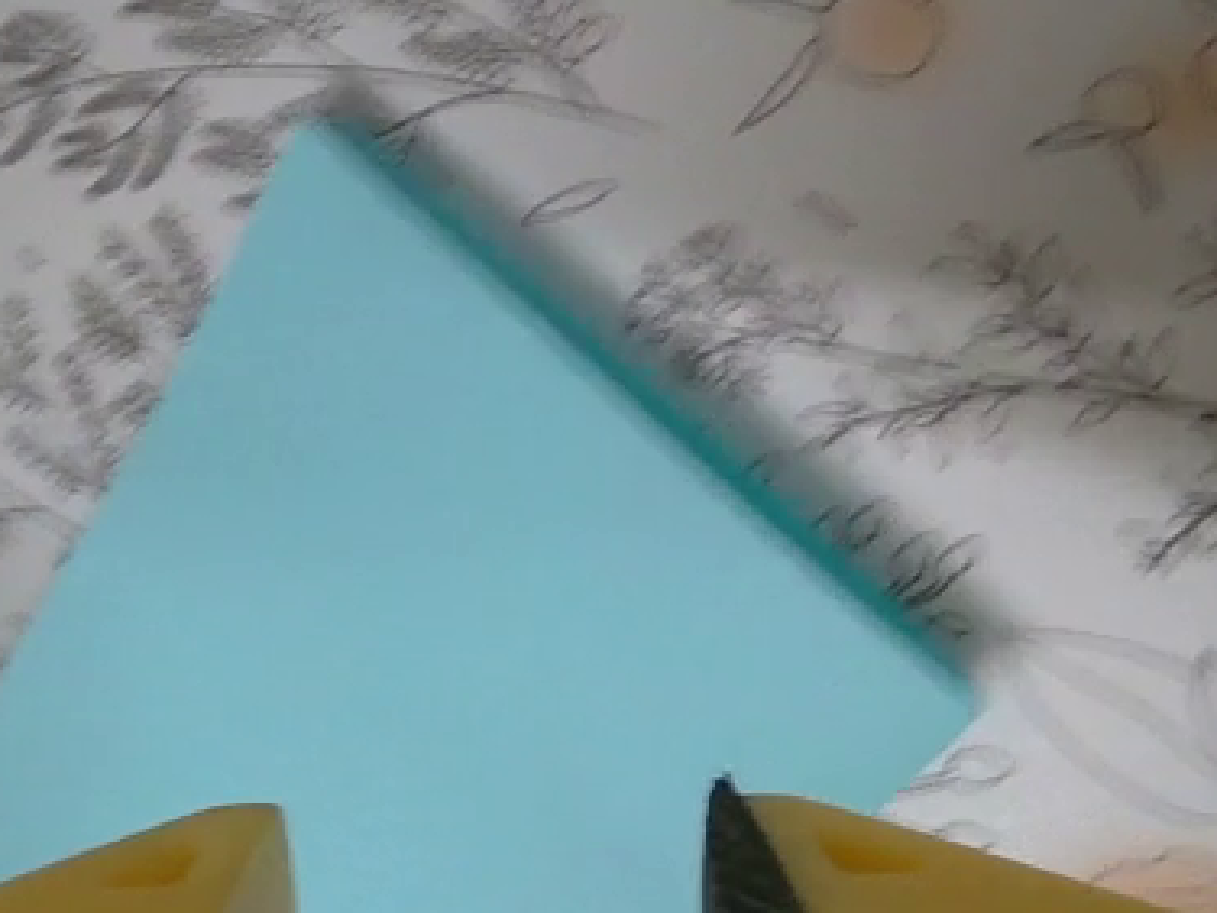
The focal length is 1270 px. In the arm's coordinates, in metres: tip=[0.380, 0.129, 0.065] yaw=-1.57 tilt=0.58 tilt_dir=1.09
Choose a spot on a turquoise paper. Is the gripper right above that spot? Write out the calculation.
Turquoise paper: at (406, 587)
Going straight down, the gripper lands at: (731, 635)
Gap right in the image ~ -0.040 m
Gap up in the image ~ -0.001 m
Image right, in the arm's axes = (cos(yaw), sin(yaw)) = (cos(-1.57), sin(-1.57)) = (0.001, -1.000)
Image up, in the arm's axes = (-sin(yaw), cos(yaw)) = (1.000, 0.001)
Move = gap right * image right + gap up * image up = -0.040 * (0.001, -1.000) + (-0.001) * (1.000, 0.001) = (-0.001, 0.040) m
Goal = tip + move = (0.380, 0.129) + (-0.001, 0.040) = (0.379, 0.169) m
Distance to move = sqrt((-0.001)**2 + 0.040**2) = 0.040 m
Lined up (within 0.02 m)? 0.040 >= 0.02, so no
